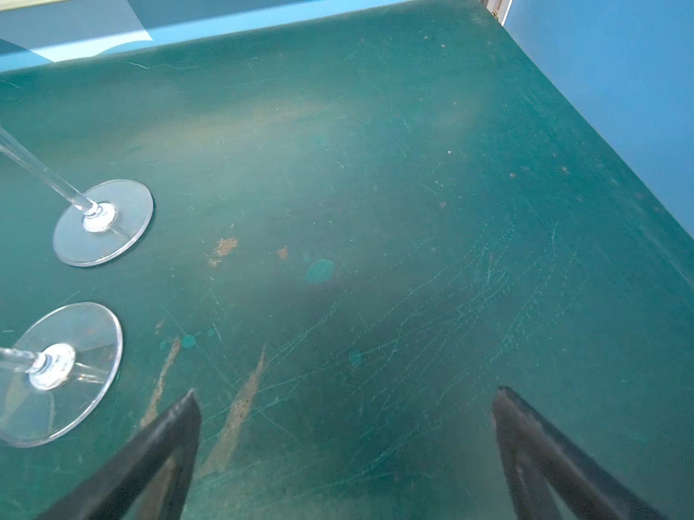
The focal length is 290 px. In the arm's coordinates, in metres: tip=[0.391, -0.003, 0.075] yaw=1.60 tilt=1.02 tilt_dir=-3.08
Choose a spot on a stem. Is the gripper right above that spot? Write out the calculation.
Stem: pixel (26, 362)
Spot straight below the gripper: (343, 413)
Offset right in the image: about -0.165 m
Offset up in the image: about 0.024 m
Image right, in the arm's axes = (cos(yaw), sin(yaw)) = (cos(1.60), sin(1.60)) = (-0.029, 1.000)
Image up, in the arm's axes = (-sin(yaw), cos(yaw)) = (-1.000, -0.029)
Move = offset right * image right + offset up * image up = -0.165 * (-0.029, 1.000) + 0.024 * (-1.000, -0.029) = (-0.019, -0.166) m
New position = tip + move = (0.391, -0.003) + (-0.019, -0.166) = (0.372, -0.169) m
Distance to move = sqrt((-0.019)^2 + (-0.166)^2) = 0.167 m
Lined up (within 0.02 m)? 0.167 >= 0.02, so no
